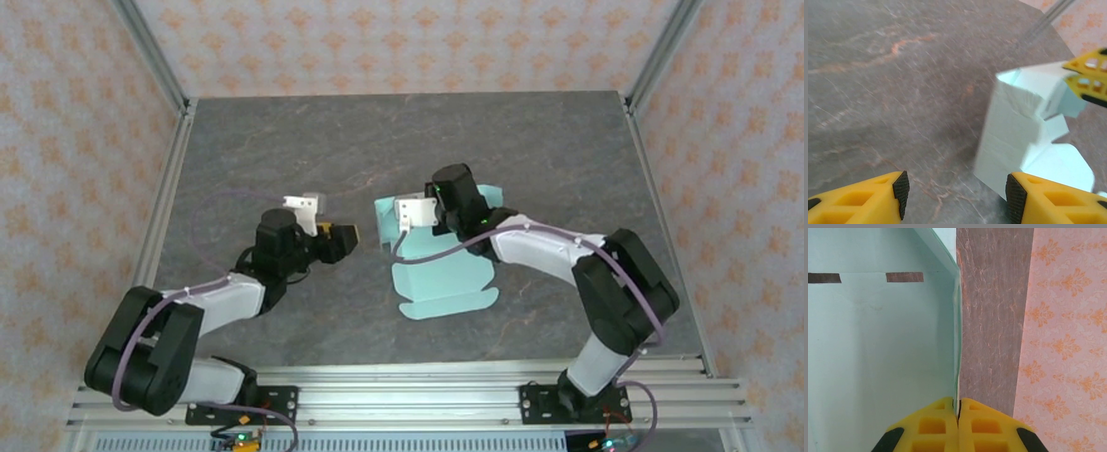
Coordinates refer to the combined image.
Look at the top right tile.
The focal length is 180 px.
Seen from the camera, the spot at pixel (841, 129) lies at a depth of 157 millimeters.
Between the paper box at (1008, 135) and the spot at pixel (1089, 71), the one more in the foreground is the paper box at (1008, 135).
A string stretched from the spot at pixel (841, 129) to the paper box at (1008, 135) would measure 141 millimeters.
